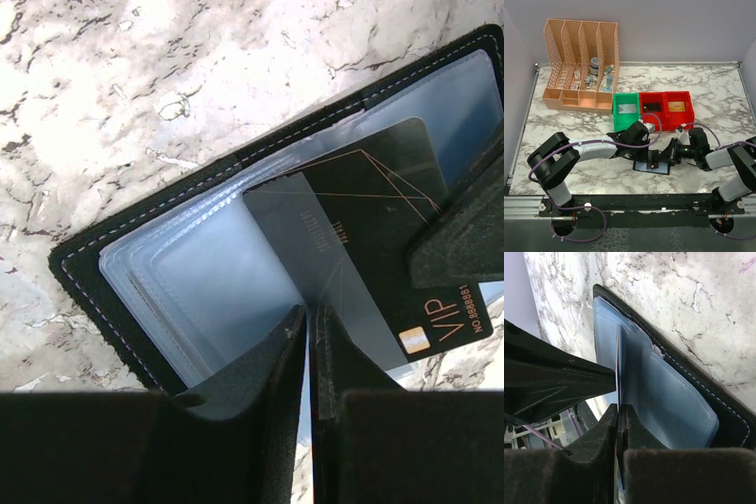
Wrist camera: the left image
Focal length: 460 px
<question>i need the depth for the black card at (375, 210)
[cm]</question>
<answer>12.9</answer>
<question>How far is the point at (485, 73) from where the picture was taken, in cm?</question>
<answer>14.3</answer>
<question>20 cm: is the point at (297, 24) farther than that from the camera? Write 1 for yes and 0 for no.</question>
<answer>0</answer>
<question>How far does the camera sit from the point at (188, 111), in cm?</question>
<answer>13.1</answer>
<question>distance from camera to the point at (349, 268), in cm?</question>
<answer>14.0</answer>
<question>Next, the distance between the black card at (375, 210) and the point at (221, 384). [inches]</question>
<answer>2.8</answer>
